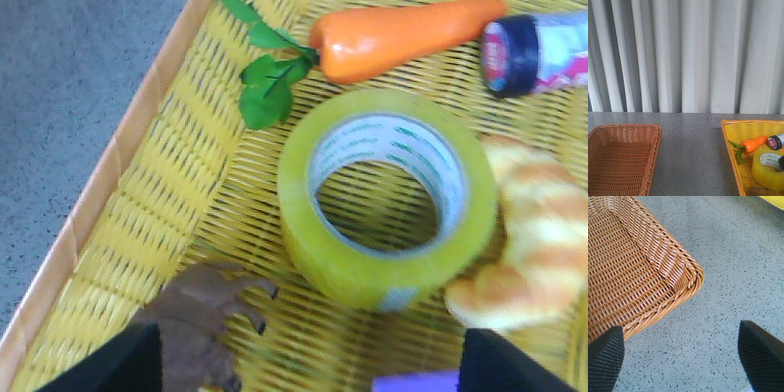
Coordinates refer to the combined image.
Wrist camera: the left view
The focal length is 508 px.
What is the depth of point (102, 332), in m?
0.237
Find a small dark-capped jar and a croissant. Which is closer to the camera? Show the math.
Small dark-capped jar: pixel (559, 46), depth ≈ 29.8 cm
Croissant: pixel (533, 242), depth ≈ 26.2 cm
Comparison: 26.2 < 29.8
Closer: croissant
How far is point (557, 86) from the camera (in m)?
0.313
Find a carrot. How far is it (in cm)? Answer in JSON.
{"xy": [394, 35], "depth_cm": 31.0}
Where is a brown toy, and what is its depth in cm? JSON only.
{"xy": [198, 332], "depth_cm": 24.2}
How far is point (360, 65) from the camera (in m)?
0.311
